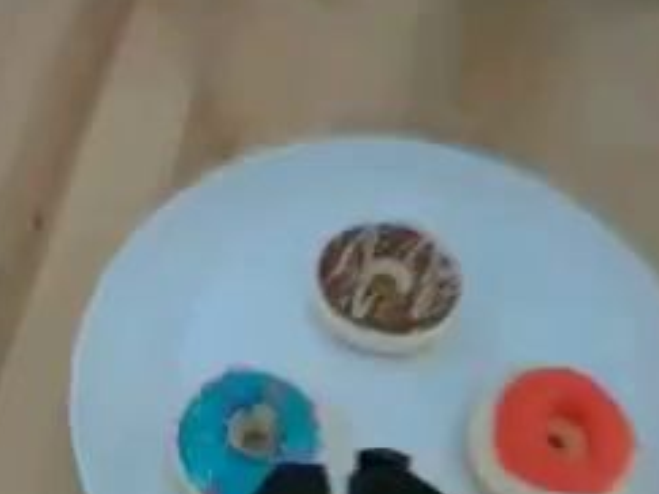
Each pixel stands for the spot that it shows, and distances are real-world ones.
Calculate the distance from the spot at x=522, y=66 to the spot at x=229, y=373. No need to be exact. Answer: Best guess: 19 cm.
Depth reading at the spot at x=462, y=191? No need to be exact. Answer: The spot at x=462, y=191 sits about 30 cm away.
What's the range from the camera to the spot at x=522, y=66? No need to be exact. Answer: 36 cm, roughly.
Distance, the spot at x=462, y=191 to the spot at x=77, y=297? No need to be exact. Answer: About 13 cm.
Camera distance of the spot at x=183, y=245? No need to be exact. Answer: Its depth is about 27 cm.
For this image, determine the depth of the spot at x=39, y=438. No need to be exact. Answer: The camera is 25 cm from the spot at x=39, y=438.
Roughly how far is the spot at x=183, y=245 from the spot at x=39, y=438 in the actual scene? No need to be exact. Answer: The distance is about 7 cm.
